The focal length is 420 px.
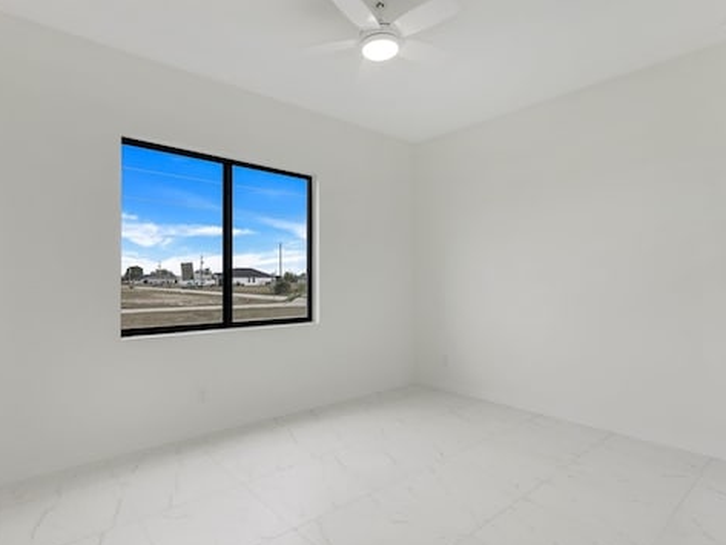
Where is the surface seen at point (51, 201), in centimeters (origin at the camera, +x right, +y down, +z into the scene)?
(-186, -42, 236)

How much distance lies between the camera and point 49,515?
1.93 meters

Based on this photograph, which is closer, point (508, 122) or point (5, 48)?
point (5, 48)

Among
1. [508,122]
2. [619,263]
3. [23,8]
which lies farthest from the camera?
[508,122]

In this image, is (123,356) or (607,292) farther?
(607,292)

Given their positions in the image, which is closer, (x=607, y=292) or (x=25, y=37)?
(x=25, y=37)

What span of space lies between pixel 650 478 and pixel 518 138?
2.74m

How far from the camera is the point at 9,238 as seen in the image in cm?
222

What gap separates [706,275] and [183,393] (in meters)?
3.62

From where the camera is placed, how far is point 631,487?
242 cm

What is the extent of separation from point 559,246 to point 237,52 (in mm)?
2880

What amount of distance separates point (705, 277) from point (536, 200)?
1290 millimetres

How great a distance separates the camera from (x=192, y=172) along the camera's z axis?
10.4 ft

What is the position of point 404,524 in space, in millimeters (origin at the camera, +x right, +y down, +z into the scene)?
(191, 1202, 1988)

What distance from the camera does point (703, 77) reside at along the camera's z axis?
9.54 feet

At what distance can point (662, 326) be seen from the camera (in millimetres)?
3060

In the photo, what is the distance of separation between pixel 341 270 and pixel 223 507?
7.46 feet

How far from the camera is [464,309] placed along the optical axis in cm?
420

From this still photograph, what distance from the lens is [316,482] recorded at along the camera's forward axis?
7.74 feet

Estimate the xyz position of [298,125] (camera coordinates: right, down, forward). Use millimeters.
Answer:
(-572, -1281, 3605)

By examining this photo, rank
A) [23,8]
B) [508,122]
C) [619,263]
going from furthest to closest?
[508,122]
[619,263]
[23,8]

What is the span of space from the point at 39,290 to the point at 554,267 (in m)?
3.72

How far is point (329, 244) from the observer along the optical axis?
3.82 meters
